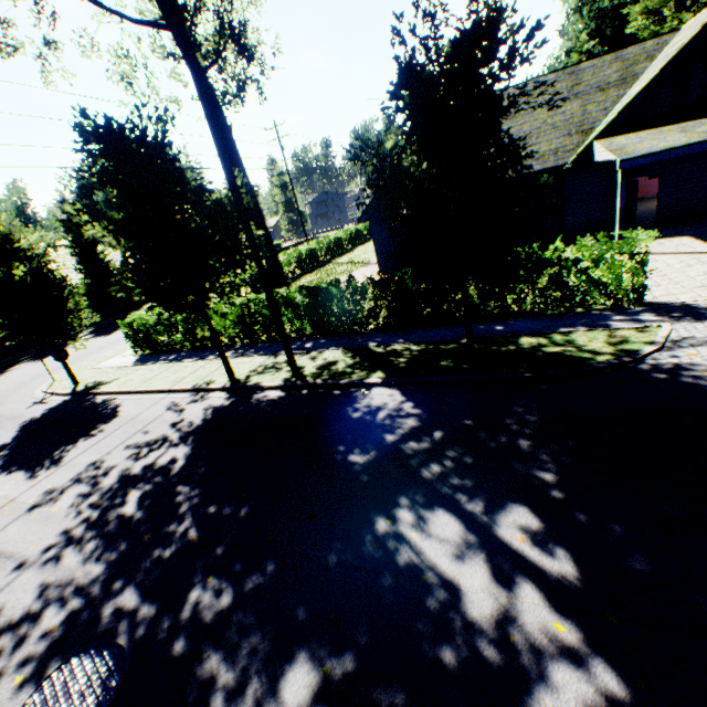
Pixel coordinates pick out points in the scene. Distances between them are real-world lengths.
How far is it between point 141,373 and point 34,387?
658 cm

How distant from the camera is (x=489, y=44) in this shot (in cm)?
530

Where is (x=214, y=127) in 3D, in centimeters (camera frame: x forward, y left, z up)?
(752, 295, 481)

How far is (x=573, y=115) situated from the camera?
660 inches

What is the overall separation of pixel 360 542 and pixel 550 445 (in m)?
3.16

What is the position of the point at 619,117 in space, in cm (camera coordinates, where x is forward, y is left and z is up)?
(1445, -1086, 964)

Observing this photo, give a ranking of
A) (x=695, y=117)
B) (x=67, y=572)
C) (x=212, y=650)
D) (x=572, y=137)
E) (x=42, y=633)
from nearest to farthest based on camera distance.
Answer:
1. (x=212, y=650)
2. (x=42, y=633)
3. (x=67, y=572)
4. (x=695, y=117)
5. (x=572, y=137)

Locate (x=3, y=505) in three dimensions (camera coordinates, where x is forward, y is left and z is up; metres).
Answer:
(7.39, 7.31, -3.18)

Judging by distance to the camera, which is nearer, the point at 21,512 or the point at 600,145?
the point at 21,512

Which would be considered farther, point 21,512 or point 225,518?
point 21,512

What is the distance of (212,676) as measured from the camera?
354 centimetres

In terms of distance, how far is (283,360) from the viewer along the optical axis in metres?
11.1

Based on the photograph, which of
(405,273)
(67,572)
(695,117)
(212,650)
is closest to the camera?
(212,650)

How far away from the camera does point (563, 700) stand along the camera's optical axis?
281cm

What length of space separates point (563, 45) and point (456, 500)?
2729 inches

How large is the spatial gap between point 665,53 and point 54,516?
2600 centimetres

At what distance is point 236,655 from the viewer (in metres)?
3.66

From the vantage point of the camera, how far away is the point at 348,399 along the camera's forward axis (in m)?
8.09

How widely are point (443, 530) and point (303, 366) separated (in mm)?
6655

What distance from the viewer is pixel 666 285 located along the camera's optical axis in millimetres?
9680

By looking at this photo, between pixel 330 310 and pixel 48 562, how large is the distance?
28.4ft

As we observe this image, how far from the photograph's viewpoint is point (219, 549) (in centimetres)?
499

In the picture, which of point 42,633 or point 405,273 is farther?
point 405,273
